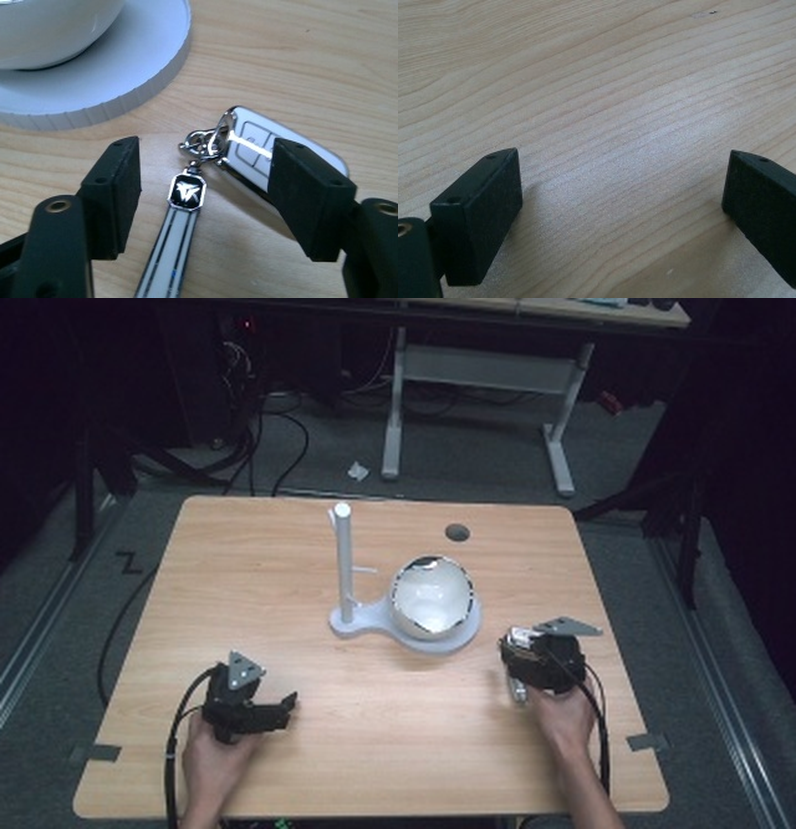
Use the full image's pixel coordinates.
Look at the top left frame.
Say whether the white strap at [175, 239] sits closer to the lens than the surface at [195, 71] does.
Yes.

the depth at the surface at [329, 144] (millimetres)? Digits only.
156

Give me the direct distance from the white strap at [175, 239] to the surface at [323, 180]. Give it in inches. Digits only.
2.8

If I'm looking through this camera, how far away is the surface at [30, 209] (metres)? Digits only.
0.130

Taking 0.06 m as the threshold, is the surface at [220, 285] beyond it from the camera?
Yes.

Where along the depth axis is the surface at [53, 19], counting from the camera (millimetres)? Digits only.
112

